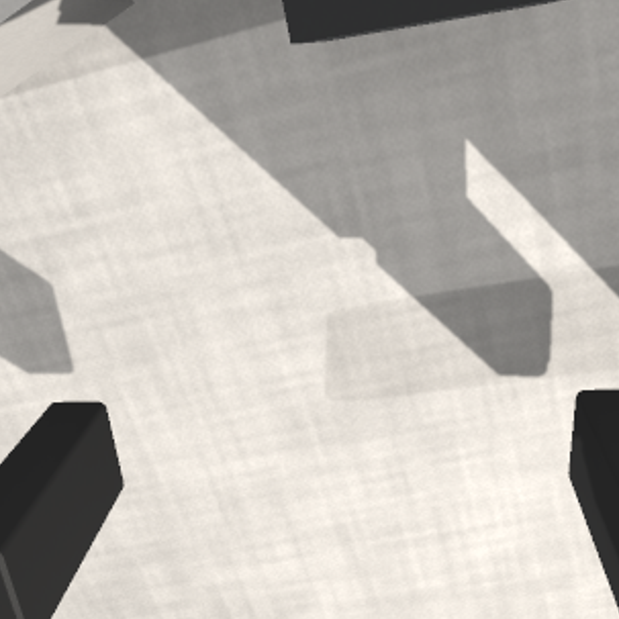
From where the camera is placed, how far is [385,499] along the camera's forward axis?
0.145 m

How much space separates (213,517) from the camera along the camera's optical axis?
0.152 m

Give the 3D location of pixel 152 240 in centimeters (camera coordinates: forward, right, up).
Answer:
(13.0, -2.8, 1.3)

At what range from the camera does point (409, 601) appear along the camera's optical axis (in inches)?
6.07

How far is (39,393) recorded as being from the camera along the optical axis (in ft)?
0.478

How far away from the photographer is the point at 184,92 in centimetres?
11.9

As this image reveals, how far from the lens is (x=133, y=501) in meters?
0.153

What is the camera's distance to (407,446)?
0.457ft

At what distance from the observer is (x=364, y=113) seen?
11.6cm

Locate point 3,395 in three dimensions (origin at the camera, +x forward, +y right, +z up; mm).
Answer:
(147, -61, -17)

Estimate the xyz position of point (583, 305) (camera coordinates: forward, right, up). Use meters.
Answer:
(0.123, 0.051, 0.001)

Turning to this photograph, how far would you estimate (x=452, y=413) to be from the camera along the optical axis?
0.443ft
